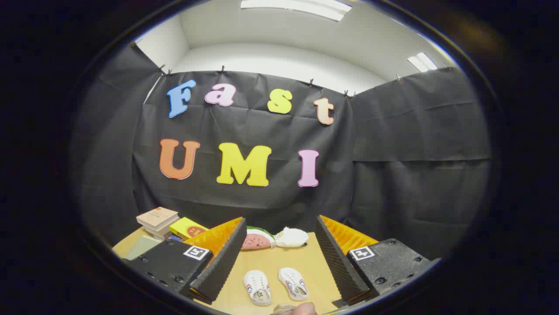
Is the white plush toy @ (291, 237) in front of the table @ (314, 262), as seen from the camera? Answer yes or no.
No
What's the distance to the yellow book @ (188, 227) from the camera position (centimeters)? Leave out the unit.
52.9
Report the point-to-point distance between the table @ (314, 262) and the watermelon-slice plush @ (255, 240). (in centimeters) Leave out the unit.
32.4
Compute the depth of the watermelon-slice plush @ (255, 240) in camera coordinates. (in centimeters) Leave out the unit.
59.5
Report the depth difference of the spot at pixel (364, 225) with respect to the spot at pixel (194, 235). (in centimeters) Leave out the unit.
29.4
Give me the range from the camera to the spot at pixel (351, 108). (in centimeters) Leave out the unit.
114.2
